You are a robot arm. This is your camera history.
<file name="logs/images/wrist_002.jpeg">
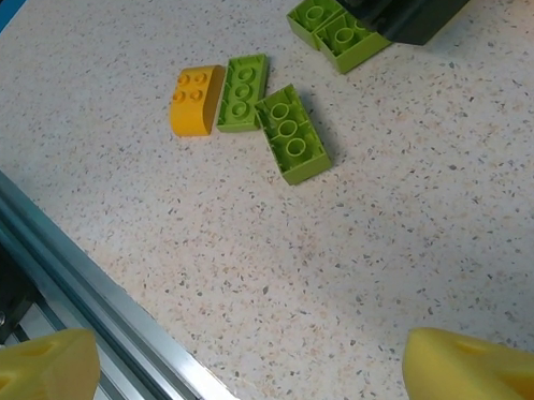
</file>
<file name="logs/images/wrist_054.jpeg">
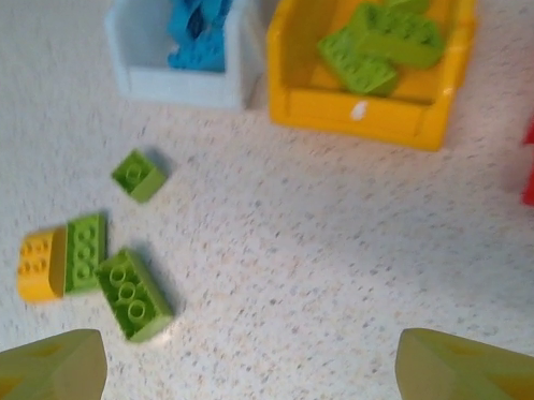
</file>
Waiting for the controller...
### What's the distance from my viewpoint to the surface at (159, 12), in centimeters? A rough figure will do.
About 38 cm

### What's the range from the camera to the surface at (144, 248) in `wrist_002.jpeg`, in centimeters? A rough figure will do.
About 32 cm

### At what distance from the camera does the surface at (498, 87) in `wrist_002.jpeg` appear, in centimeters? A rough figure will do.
About 27 cm

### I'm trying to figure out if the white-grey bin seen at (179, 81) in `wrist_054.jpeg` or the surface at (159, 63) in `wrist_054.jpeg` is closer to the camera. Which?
The white-grey bin seen at (179, 81) in `wrist_054.jpeg`

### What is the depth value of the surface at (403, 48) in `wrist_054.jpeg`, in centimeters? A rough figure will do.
About 30 cm

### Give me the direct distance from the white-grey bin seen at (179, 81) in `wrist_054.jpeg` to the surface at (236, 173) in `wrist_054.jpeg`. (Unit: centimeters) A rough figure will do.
About 9 cm

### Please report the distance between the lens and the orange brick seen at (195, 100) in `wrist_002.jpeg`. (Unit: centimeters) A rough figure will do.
About 32 cm

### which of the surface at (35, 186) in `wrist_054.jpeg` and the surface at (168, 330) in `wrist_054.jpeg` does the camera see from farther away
The surface at (35, 186) in `wrist_054.jpeg`

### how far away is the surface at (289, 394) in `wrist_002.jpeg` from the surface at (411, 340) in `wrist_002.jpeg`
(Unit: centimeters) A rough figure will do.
About 17 cm

